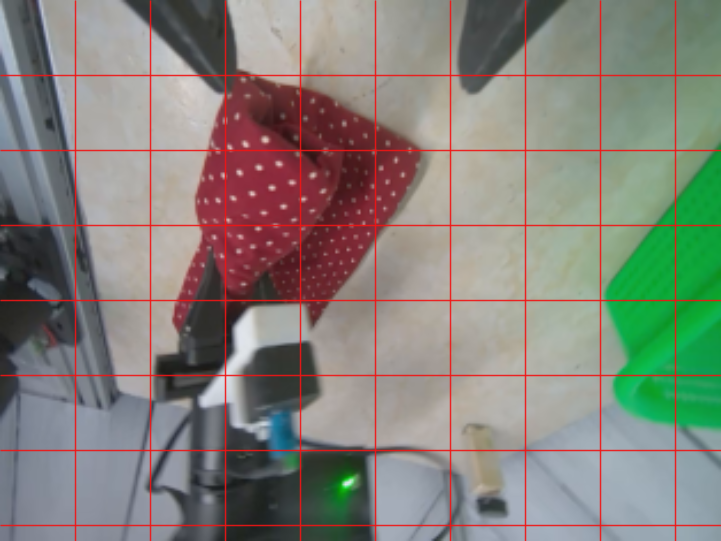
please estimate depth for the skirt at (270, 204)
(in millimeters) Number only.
161
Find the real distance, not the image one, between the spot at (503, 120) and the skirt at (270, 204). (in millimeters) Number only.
165
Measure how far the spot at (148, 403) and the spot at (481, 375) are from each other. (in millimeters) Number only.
592
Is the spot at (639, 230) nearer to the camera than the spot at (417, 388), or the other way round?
spot at (639, 230)
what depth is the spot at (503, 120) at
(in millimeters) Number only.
204
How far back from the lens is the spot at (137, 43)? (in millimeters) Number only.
194
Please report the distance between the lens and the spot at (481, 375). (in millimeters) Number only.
395
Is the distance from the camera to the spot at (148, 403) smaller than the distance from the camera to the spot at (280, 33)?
No
